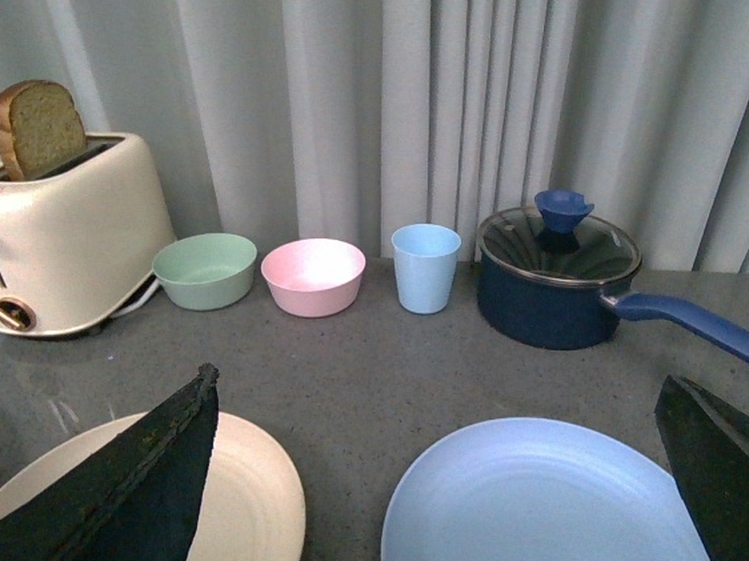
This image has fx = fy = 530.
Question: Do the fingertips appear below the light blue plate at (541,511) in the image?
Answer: No

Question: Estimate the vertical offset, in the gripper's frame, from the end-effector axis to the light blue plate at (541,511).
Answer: 27.0 cm down

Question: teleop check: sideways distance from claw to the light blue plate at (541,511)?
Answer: 10.1 cm to the right

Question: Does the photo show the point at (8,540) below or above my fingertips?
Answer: Below

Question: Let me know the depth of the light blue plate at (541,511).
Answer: About 38.0 cm

